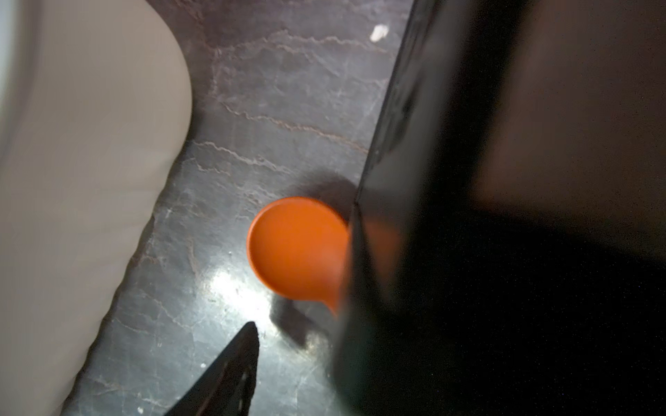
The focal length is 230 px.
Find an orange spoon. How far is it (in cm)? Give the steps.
Position in the image: (297, 234)
Edges: (287, 298), (305, 197)
Span in the image = √((305 - 287)² + (298 - 197)²) = 103 px
Physical span ≈ 4.1 cm
Distance = focal length · physical span / span in the image = 230 · 4.1 / 103 = 9.2 cm
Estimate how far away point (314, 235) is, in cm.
9.0
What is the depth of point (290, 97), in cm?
10.1
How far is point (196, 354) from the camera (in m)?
0.114
